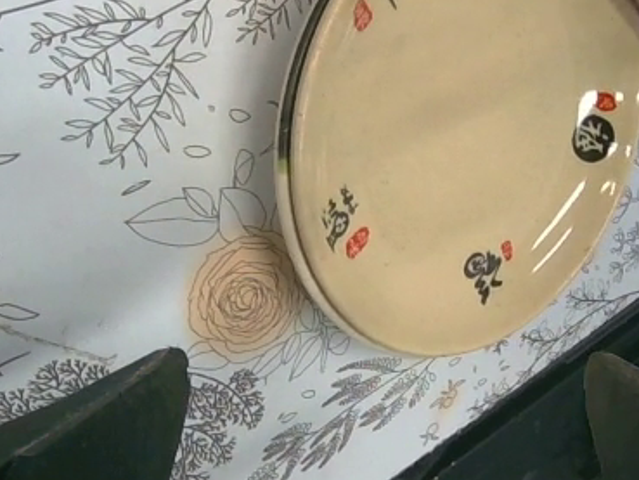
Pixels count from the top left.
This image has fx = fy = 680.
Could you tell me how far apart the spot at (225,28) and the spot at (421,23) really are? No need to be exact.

It's about 6cm.

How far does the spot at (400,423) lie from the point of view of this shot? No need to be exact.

The camera is 26cm from the spot at (400,423).

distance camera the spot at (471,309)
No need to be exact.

Its depth is about 24cm.

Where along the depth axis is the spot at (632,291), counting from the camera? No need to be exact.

Around 34cm.

